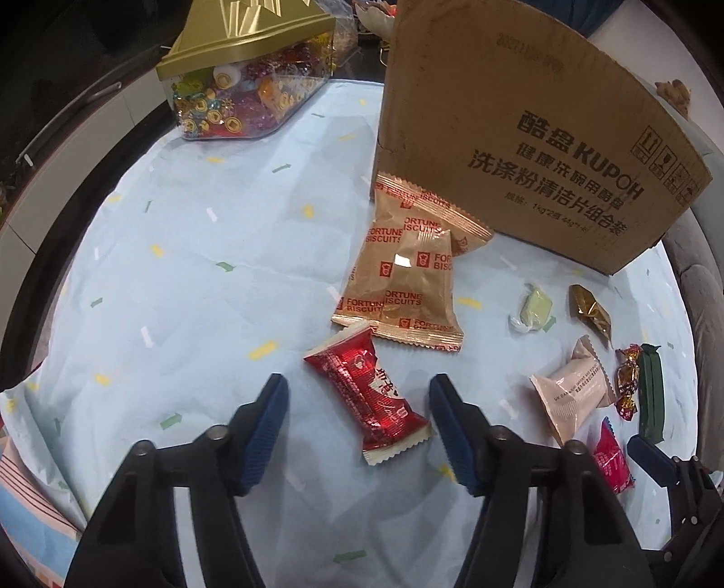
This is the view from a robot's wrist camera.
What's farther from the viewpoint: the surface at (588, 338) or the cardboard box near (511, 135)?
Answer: the surface at (588, 338)
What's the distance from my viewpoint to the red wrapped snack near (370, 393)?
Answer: 11.2 centimetres
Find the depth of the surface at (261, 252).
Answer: 15.6 centimetres
